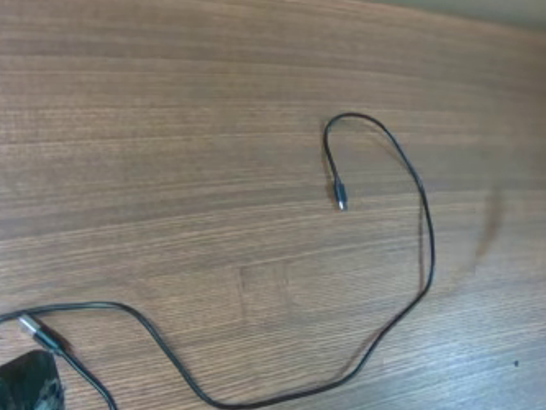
point x=291, y=376 range from camera: 39 cm
point x=184, y=348 distance from viewpoint: 37 cm
point x=487, y=264 range from camera: 50 cm
